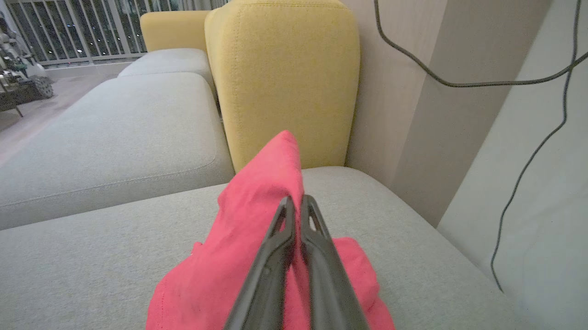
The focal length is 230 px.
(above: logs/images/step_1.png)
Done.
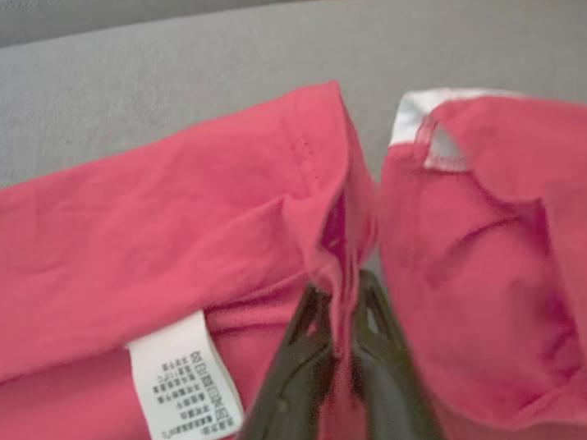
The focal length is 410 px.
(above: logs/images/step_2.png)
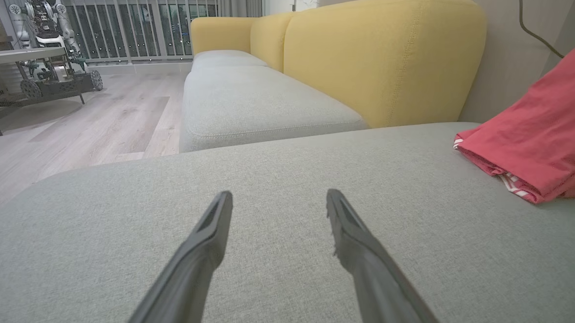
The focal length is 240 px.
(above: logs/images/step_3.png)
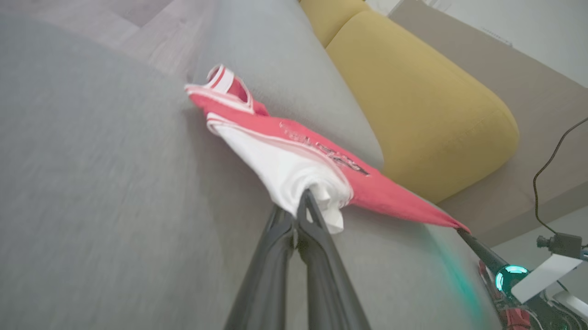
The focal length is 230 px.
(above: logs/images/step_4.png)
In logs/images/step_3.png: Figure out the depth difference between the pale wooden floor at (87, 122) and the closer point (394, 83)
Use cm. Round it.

85 centimeters

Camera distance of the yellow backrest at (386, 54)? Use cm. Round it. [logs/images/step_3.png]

70 centimeters

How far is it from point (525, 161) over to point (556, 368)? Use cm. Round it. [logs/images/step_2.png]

7 centimeters

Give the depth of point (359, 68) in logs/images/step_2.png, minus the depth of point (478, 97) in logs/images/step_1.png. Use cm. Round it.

-15 centimeters

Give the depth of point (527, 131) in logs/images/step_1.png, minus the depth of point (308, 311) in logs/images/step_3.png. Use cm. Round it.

21 centimeters

